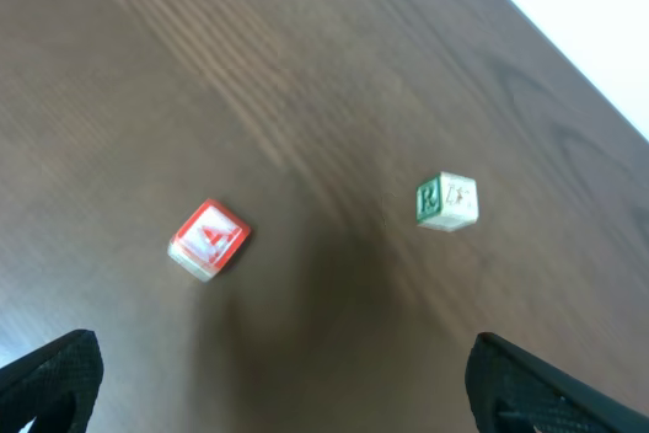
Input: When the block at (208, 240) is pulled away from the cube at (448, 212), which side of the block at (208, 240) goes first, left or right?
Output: left
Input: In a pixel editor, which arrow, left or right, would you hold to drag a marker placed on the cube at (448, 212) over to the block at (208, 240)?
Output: left
